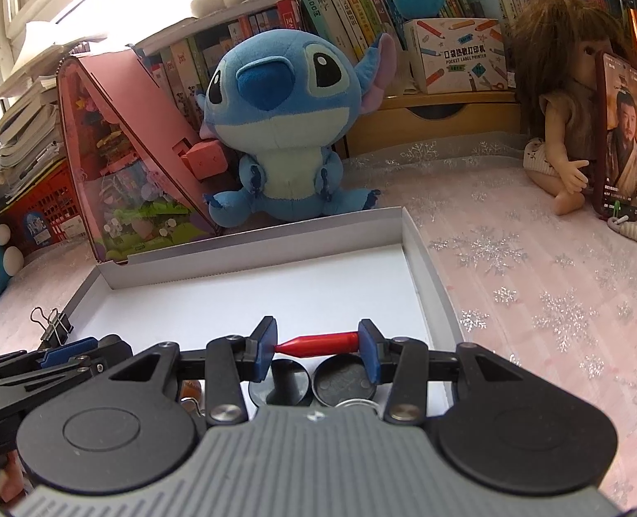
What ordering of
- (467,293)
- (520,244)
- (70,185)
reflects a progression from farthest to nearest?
(70,185) > (520,244) > (467,293)

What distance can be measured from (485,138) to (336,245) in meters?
0.25

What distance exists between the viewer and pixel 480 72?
0.939 ft

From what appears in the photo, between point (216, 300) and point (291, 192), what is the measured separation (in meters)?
0.11

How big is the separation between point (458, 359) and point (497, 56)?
14.99 inches

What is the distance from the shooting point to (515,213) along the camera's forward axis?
0.23 meters

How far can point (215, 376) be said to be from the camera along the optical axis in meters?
0.07

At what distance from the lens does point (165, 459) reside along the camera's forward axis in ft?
0.13

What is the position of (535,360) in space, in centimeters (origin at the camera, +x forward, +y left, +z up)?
(13.2, -12.0, -5.8)

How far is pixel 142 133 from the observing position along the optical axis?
0.24m

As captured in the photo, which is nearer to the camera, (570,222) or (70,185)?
(570,222)

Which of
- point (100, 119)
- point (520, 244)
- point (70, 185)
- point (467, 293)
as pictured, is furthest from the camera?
point (70, 185)

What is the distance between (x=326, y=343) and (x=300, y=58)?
0.687 feet

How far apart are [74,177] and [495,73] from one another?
51.2cm

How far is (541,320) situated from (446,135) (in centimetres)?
25.4

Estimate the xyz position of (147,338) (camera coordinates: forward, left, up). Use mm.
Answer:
(205, 132, -63)

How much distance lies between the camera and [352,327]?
0.598ft

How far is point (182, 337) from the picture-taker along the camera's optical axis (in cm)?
20.2

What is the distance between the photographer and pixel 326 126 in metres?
0.24

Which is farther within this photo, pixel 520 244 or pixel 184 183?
pixel 184 183

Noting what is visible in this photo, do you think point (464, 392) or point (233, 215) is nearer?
point (464, 392)

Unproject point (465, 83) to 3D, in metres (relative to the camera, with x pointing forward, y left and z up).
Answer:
(0.297, -0.179, 0.211)

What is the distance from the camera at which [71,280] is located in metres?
0.31
